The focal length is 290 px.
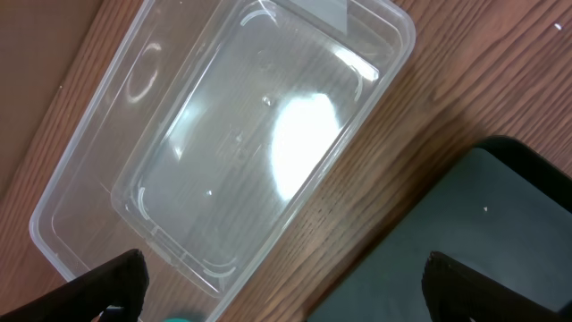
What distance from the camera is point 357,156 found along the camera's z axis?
287 mm

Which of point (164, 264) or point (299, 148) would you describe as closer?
point (299, 148)

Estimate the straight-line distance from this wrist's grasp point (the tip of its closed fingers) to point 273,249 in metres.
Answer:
0.228

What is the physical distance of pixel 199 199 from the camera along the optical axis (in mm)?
329

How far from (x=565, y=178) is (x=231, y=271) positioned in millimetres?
315

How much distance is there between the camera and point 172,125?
0.330 m

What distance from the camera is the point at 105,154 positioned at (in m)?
0.296

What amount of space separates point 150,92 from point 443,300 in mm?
311

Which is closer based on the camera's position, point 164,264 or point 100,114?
point 100,114

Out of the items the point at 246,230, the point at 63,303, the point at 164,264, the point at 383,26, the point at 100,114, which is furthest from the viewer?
the point at 164,264

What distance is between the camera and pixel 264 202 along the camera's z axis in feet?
1.019

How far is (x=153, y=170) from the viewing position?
0.340 metres

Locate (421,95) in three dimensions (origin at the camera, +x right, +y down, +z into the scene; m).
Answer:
(0.129, -0.060, 0.270)

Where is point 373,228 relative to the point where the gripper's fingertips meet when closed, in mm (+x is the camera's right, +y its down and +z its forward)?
(89, 34, 193)

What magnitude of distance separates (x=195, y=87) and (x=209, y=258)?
0.634 feet

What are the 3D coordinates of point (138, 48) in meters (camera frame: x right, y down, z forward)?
(-0.119, -0.091, 0.236)

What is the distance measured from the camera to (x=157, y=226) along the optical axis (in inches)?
13.57

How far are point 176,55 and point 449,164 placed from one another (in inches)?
11.54

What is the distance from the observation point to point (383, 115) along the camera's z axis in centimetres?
27.9

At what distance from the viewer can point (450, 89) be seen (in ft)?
0.865

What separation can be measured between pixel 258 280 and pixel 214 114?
18.9 cm

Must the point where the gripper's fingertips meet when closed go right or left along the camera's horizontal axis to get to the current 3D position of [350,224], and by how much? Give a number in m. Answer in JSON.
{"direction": "right", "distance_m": 0.068}

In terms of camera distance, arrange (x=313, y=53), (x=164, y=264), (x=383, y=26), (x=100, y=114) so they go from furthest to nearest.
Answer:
(x=164, y=264)
(x=313, y=53)
(x=100, y=114)
(x=383, y=26)

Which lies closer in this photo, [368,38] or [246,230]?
[368,38]

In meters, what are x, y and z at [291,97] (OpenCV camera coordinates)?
(0.009, -0.064, 0.296)

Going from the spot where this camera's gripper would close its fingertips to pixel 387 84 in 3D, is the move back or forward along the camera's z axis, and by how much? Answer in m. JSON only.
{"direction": "forward", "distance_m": 0.089}
